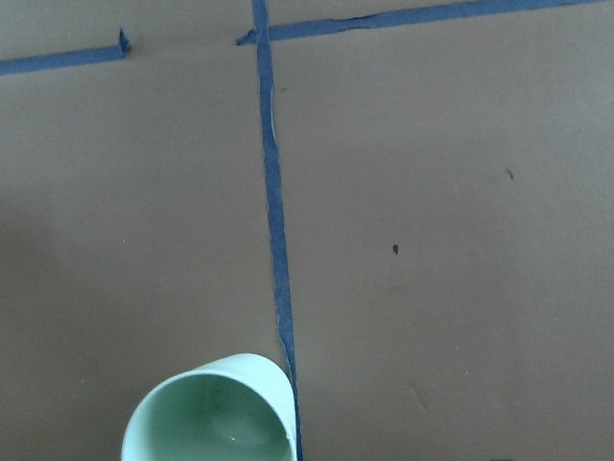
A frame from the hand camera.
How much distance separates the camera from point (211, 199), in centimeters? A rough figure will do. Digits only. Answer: 28
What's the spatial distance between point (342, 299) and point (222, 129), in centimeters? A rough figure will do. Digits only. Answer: 13
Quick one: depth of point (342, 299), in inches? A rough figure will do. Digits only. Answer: 11
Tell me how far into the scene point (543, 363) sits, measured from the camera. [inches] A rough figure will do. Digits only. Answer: 10
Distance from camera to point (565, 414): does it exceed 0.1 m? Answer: yes
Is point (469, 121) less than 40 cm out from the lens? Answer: yes
